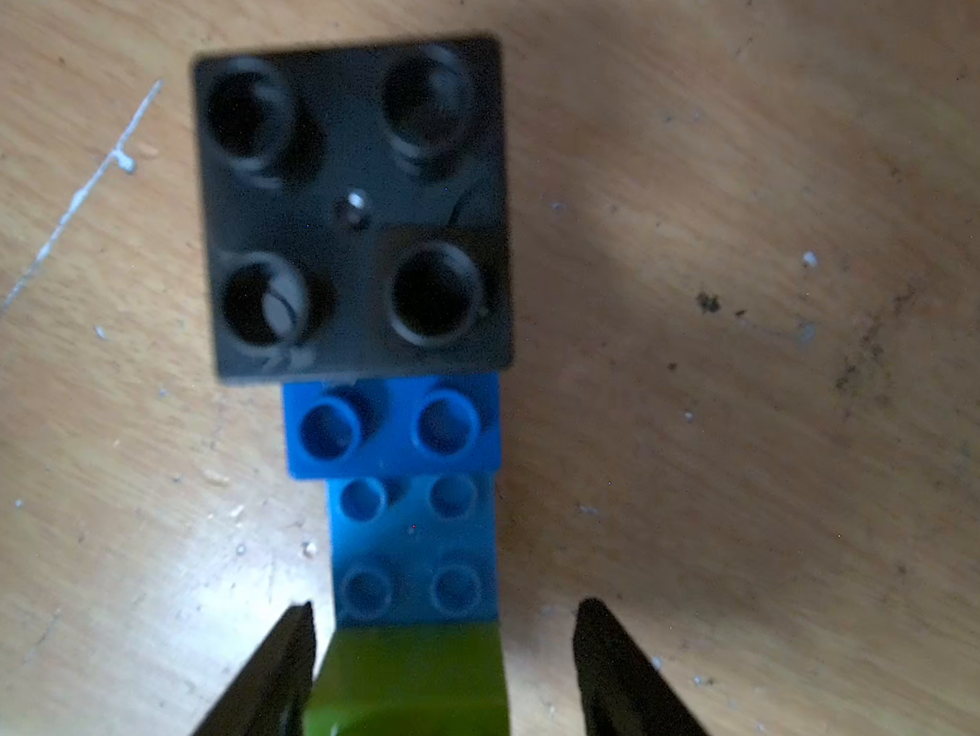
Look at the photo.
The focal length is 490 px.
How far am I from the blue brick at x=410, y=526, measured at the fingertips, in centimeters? 2.6 centimeters
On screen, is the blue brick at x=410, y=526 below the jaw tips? no
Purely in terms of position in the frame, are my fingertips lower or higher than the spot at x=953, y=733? higher
